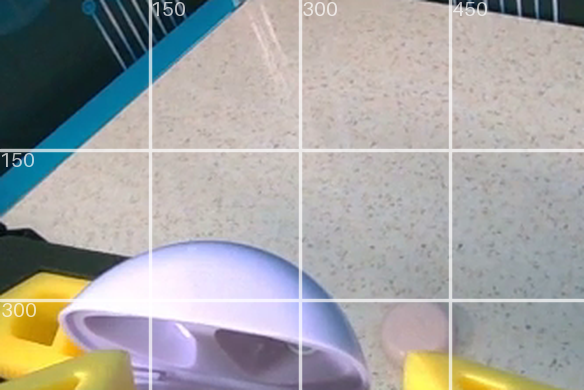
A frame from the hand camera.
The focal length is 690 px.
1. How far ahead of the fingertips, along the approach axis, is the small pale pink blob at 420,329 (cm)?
27.5 centimetres
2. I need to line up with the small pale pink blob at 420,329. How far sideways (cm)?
right 10.4 centimetres
